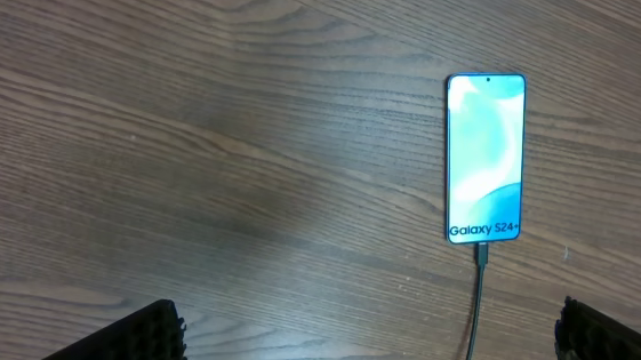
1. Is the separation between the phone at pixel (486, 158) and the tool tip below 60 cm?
Yes.
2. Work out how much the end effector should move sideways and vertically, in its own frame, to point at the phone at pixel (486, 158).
11.8 cm to the right, 5.2 cm down.
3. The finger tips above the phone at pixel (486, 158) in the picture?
No.
